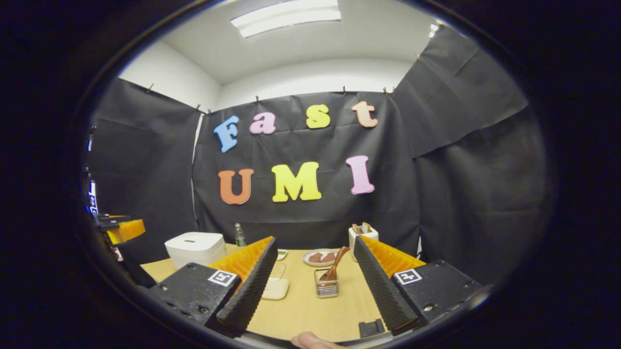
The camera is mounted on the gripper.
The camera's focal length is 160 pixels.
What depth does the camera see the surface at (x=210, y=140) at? Looks like 120.9 centimeters.
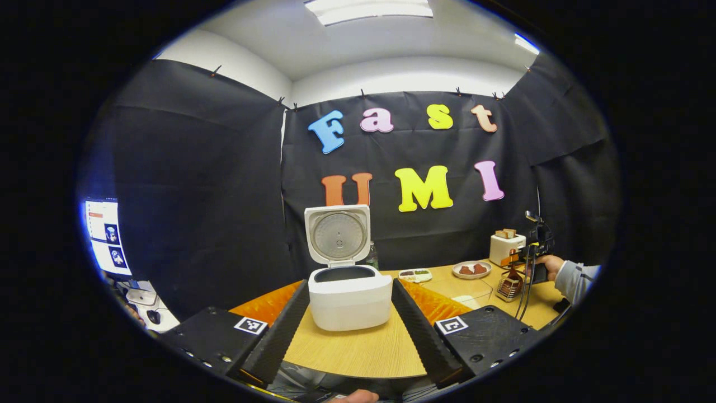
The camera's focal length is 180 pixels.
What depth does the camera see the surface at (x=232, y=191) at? Looks like 74.3 centimeters.
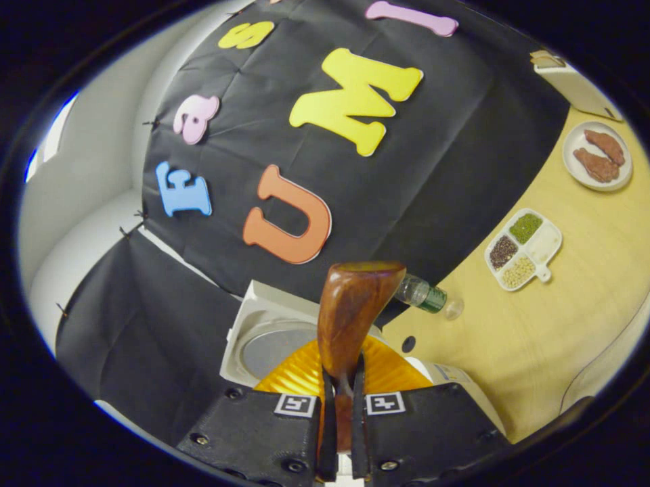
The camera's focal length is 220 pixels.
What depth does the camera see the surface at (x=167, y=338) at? Looks like 65.6 centimeters.
